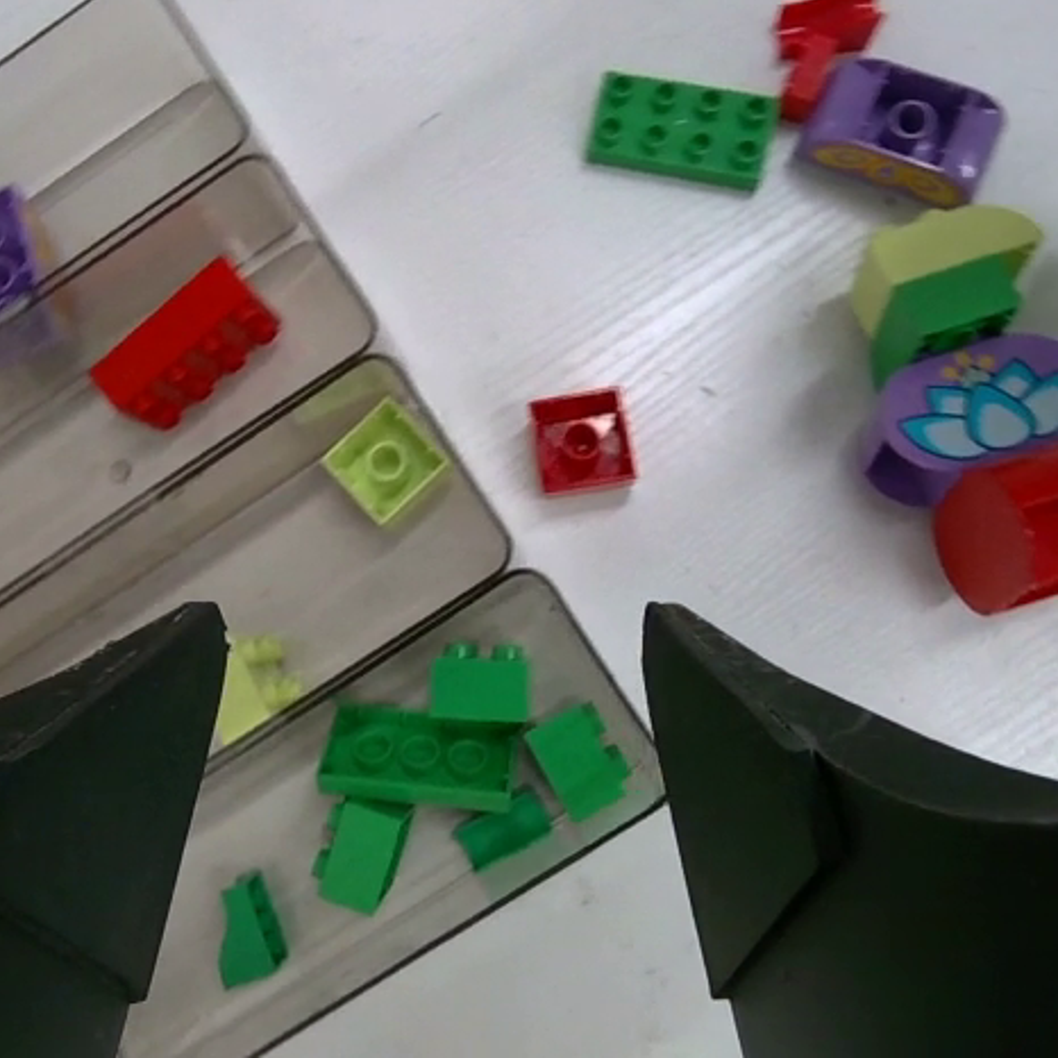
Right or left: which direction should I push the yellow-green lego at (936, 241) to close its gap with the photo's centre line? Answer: left
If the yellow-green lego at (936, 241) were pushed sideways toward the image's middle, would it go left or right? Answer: left
